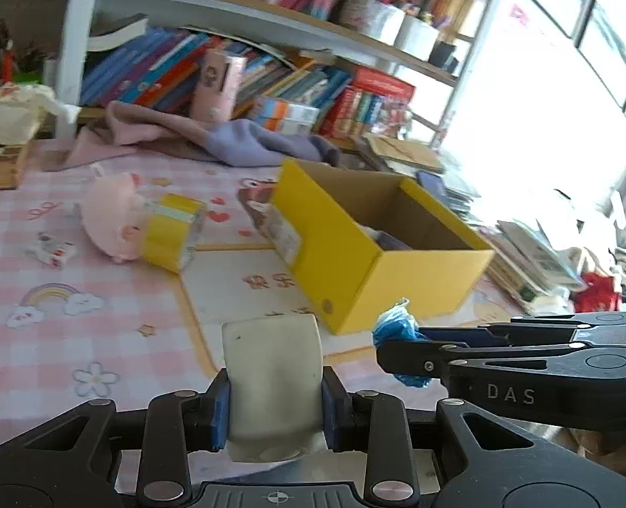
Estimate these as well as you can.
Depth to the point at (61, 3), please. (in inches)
The point at (61, 3) sits about 25.6in away.
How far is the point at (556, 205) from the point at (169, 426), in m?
Approximately 2.346m.
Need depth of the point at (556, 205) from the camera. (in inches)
75.4in.
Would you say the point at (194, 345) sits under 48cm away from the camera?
yes
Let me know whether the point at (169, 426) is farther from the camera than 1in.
yes
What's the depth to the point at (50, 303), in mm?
It's 323mm away.
